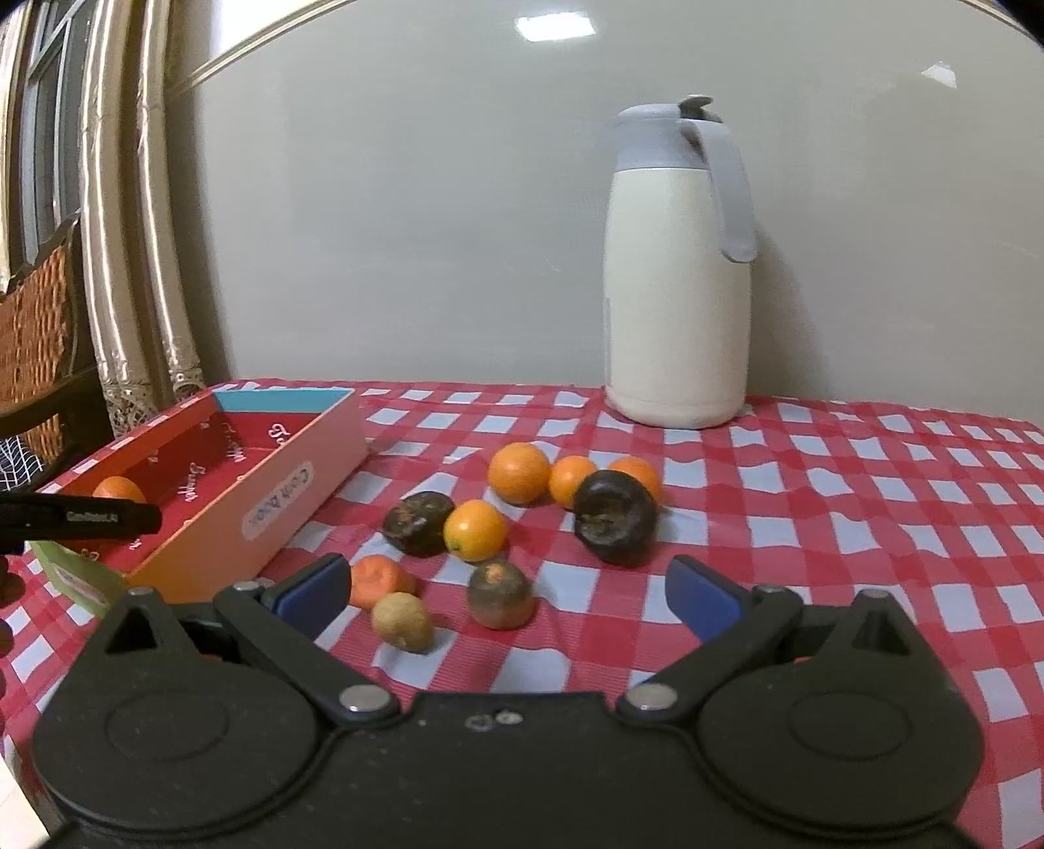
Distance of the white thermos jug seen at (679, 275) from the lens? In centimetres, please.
~32.8 centimetres.

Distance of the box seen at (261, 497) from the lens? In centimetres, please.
~25.2 centimetres.

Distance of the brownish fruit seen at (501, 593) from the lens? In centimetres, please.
~20.1 centimetres.

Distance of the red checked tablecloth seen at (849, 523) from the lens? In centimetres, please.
~23.9 centimetres.

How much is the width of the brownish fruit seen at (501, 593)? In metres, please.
~0.030 metres.

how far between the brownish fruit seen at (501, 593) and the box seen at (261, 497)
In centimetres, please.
~15.1 centimetres.

